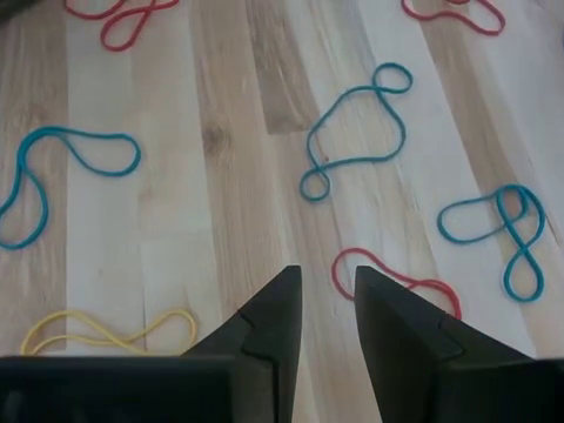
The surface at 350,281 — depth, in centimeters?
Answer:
22.7 cm
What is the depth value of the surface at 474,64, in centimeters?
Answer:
28.0 cm
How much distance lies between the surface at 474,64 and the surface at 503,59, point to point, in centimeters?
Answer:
2.4 cm
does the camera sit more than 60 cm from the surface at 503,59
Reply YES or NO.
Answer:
NO
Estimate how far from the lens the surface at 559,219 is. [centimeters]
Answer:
24.0 cm
